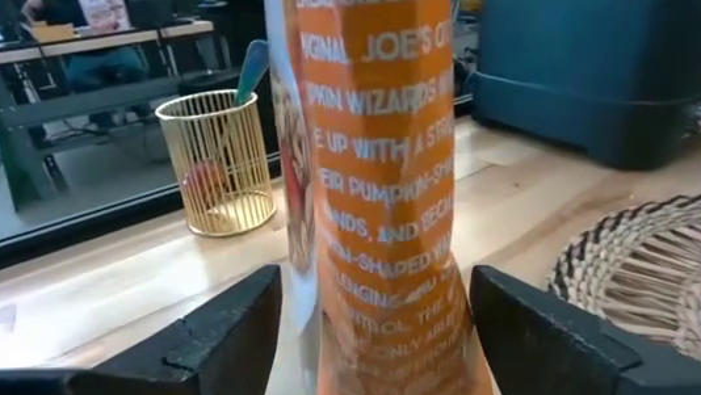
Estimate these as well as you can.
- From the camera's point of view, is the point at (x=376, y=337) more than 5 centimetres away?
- yes
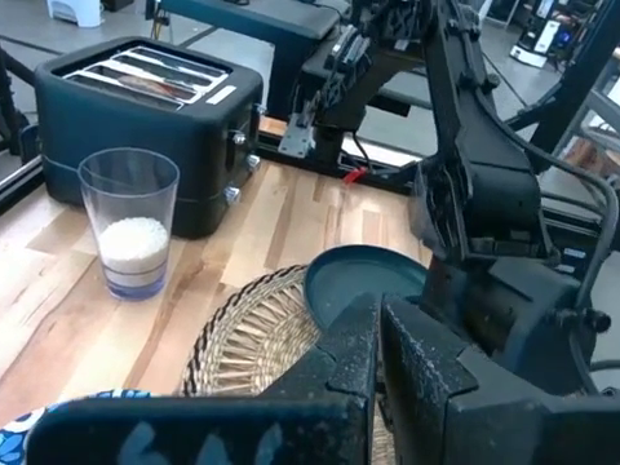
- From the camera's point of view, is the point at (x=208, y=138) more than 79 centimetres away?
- no
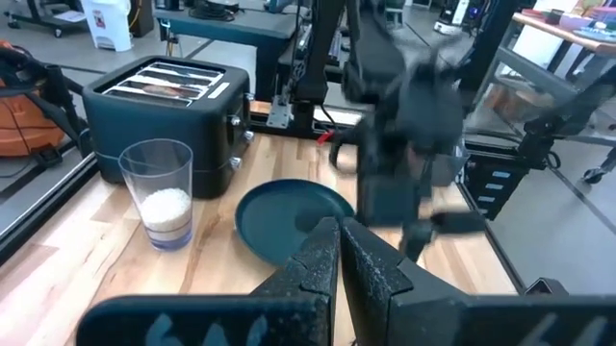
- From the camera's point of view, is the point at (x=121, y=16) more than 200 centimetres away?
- yes
